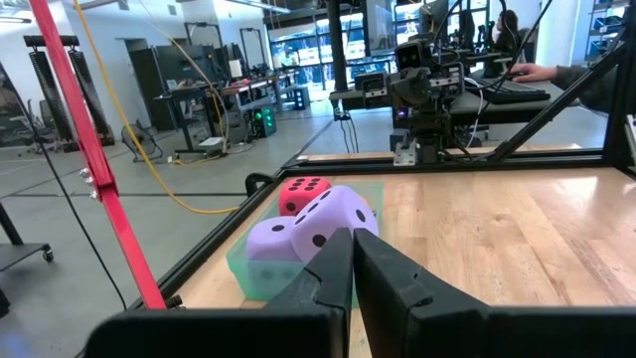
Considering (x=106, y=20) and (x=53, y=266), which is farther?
(x=106, y=20)

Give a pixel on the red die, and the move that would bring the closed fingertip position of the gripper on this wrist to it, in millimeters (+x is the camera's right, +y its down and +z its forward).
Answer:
[303,191], offset (-38, -4, 424)

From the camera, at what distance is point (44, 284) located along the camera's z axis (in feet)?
6.455

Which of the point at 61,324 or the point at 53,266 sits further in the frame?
the point at 53,266

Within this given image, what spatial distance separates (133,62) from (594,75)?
5864 mm

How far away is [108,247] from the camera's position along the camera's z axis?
2310 millimetres

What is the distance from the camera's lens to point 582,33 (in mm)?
4630

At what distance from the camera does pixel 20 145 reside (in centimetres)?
526.1

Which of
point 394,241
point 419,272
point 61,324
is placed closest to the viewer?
point 419,272

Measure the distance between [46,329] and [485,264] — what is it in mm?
2069

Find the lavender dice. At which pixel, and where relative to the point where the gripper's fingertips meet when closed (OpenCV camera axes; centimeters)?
(333, 211), offset (0.4, 1.3, 24.4)

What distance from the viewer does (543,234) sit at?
0.477 meters

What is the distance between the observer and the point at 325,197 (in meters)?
0.385

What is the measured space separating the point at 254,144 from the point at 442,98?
4.079 metres

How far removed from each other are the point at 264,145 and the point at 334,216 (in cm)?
412.7

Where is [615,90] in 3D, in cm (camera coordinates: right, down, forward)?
(57.4, -17.7, 61.9)

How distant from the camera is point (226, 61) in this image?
188.09 inches

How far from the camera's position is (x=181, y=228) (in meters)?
2.448

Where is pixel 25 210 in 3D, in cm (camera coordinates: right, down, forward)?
(-300.8, 28.5, 324.2)
